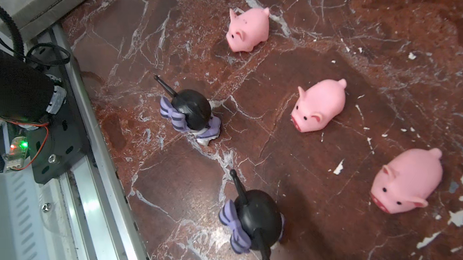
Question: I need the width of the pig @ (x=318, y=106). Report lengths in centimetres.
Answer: The estimated width of the pig @ (x=318, y=106) is 4.0 centimetres.

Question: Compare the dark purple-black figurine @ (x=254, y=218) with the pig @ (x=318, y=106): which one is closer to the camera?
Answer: Weighing the dark purple-black figurine @ (x=254, y=218) against the pig @ (x=318, y=106) for camera distance, the nearer is the dark purple-black figurine.

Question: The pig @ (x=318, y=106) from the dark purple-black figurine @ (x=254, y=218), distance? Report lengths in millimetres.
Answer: The segment joining the pig @ (x=318, y=106) and the dark purple-black figurine @ (x=254, y=218) has a length of 97 millimetres.

